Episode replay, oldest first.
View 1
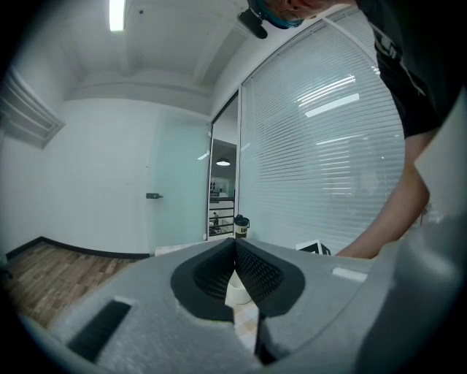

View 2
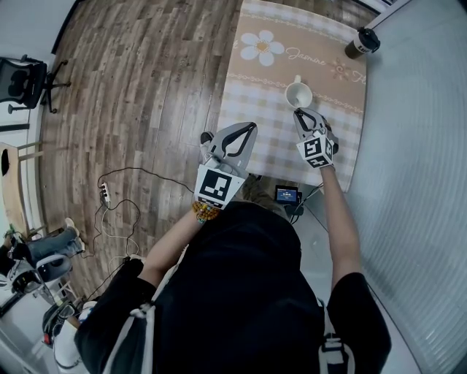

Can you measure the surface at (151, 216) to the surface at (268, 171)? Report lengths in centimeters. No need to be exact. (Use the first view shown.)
~162cm

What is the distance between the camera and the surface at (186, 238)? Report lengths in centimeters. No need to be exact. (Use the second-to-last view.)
~156cm

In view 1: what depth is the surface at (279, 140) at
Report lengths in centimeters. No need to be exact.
~67cm

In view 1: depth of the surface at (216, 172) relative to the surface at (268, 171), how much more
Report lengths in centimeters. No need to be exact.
~125cm

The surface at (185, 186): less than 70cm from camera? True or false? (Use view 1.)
false

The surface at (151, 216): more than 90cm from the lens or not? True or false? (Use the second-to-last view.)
true

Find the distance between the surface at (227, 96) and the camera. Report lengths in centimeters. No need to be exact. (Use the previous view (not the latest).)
~132cm

